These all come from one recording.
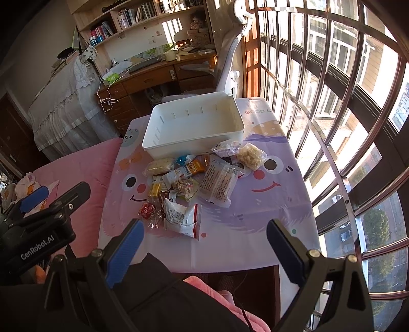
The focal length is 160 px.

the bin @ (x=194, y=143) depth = 44.3 cm
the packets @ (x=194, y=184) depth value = 42.0 cm
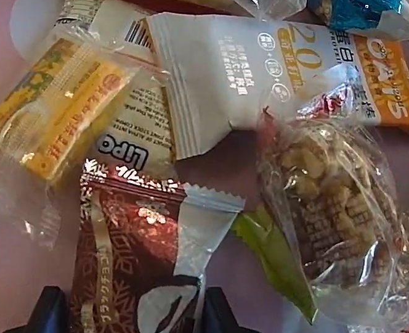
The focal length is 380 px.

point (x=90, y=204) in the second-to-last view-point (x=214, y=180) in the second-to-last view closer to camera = point (x=214, y=180) in the second-to-last view
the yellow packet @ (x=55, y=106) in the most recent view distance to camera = 9.7 cm
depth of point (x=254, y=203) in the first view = 39.1 cm
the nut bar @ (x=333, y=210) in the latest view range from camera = 9.9 cm
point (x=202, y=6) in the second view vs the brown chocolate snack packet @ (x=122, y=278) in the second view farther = point (x=202, y=6) in the second view
